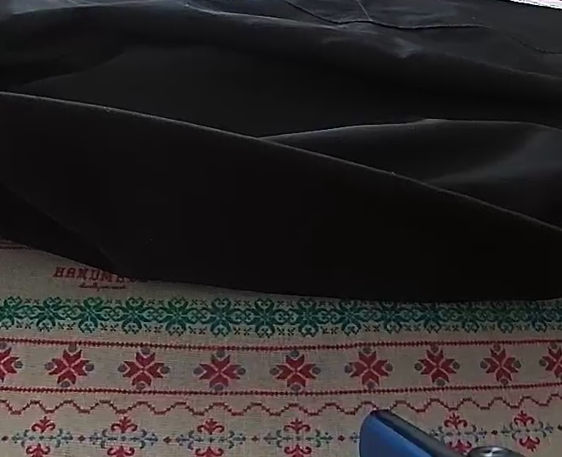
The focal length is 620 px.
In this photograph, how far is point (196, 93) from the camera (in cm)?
28.4

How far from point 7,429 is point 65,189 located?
0.235 ft

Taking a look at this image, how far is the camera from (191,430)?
16.4 centimetres

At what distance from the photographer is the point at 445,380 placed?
18.6cm

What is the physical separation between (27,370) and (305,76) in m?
0.191

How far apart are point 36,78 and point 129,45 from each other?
4.8 centimetres

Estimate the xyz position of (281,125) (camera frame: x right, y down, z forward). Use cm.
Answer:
(0.1, -4.8, 28.6)

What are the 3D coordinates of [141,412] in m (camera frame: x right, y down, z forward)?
(-0.038, 0.052, 0.166)

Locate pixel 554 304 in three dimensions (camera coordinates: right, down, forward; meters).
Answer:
(0.104, 0.026, 0.216)

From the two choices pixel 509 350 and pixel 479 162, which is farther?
pixel 479 162

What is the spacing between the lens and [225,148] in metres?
0.157

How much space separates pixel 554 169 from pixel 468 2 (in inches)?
10.91

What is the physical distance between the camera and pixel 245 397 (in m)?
0.174

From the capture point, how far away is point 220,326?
192 mm

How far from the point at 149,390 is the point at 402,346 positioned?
0.264 ft

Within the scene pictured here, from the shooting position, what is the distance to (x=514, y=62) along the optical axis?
15.20 inches

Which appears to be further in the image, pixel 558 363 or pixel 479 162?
pixel 479 162

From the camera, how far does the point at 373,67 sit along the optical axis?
0.969 feet

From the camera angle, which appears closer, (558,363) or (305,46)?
(558,363)

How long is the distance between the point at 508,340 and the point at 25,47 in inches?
9.73

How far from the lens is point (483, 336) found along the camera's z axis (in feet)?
0.657
